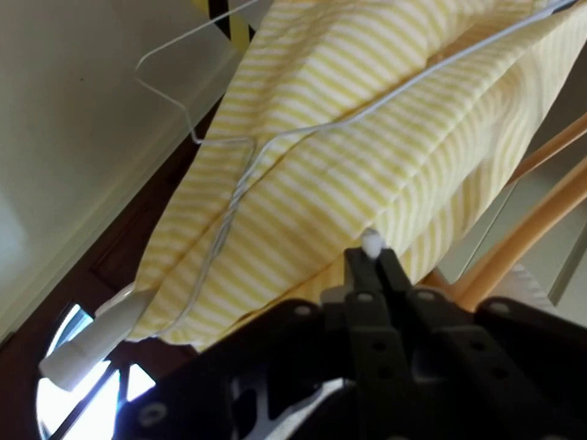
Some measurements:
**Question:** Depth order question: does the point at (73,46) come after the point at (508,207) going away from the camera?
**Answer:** yes

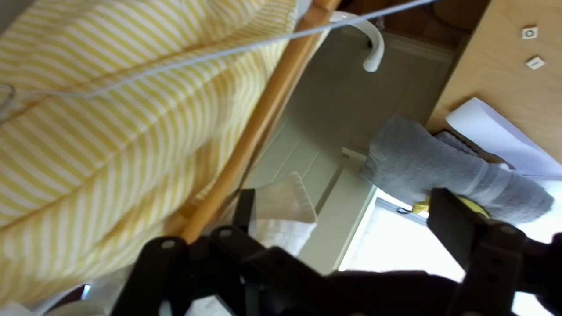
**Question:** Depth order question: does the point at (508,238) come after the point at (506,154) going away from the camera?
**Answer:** no

